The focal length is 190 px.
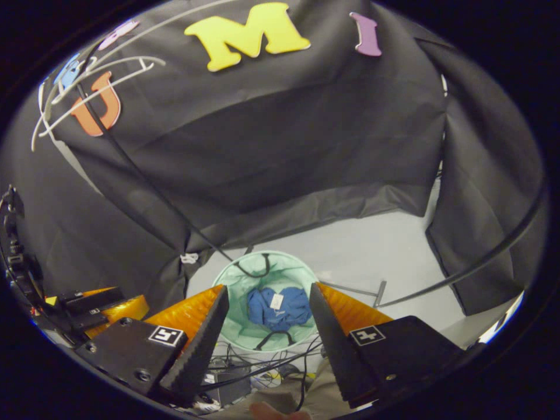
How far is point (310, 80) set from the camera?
1.666 feet

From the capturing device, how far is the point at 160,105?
464 millimetres

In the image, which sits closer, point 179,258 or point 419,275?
point 419,275

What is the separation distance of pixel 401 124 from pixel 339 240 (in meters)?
0.785

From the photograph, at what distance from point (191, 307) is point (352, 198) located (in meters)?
1.072

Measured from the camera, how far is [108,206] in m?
0.490

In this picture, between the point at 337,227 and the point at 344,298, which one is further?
the point at 337,227

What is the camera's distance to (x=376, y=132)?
724 mm

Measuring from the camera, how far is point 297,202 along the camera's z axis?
3.762 ft

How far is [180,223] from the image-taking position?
748 mm

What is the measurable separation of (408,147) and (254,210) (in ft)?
3.274

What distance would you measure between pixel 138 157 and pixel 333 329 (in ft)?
2.714

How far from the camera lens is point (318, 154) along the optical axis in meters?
0.815

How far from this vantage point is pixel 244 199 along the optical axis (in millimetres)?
989

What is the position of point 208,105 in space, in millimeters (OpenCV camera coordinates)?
(-243, -420, 533)

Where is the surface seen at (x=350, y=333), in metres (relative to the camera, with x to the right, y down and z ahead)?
(0.037, 0.071, 0.072)

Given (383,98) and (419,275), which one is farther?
(419,275)

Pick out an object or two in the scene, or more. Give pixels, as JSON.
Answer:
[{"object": "thin white wire hanger", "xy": [92, 73]}]
